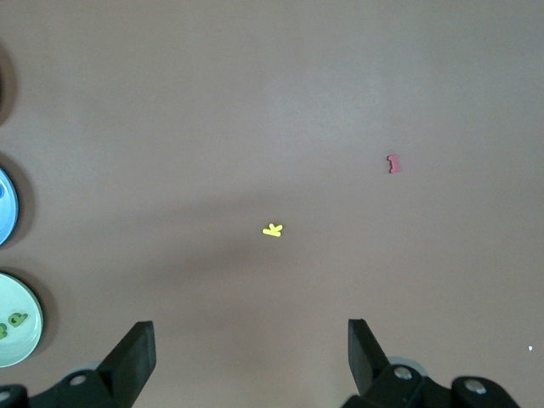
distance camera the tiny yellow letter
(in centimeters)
approximately 60 cm
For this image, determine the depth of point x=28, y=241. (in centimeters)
approximately 62 cm
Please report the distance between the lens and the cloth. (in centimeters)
I can't spot any cloth.
